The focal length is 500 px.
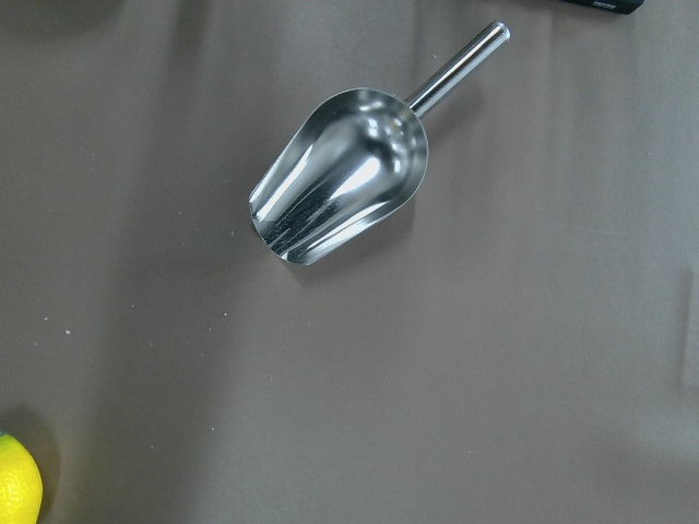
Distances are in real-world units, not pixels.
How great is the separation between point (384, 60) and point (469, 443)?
31.8cm

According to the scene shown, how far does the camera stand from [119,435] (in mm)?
376

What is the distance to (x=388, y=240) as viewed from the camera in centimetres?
40.5

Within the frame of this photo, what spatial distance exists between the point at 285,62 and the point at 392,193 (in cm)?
14.5

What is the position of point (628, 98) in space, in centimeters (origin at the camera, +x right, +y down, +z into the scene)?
(23.9, -13.9, 43.3)

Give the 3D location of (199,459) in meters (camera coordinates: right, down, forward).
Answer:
(-0.114, 0.149, 0.378)

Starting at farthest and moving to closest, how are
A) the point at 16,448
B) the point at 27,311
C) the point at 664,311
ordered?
the point at 664,311 > the point at 27,311 > the point at 16,448

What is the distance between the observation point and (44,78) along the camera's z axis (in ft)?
1.306

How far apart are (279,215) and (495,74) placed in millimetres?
219

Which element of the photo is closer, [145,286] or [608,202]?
[145,286]

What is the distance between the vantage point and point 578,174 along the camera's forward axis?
0.423 m

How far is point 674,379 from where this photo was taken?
0.411m

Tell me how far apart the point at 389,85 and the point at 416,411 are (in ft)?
0.868

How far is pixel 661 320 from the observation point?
41.6cm

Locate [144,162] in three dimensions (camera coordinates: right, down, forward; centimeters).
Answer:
(-16.2, -7.7, 39.7)

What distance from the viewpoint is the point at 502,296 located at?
40.8cm

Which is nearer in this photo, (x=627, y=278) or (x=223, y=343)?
(x=223, y=343)

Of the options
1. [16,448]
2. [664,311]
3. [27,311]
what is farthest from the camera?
[664,311]

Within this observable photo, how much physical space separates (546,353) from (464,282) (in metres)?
0.087

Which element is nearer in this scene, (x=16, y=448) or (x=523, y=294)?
(x=16, y=448)

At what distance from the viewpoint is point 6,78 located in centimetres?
39.6

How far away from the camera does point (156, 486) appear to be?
0.374 metres

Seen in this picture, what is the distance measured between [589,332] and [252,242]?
0.920ft
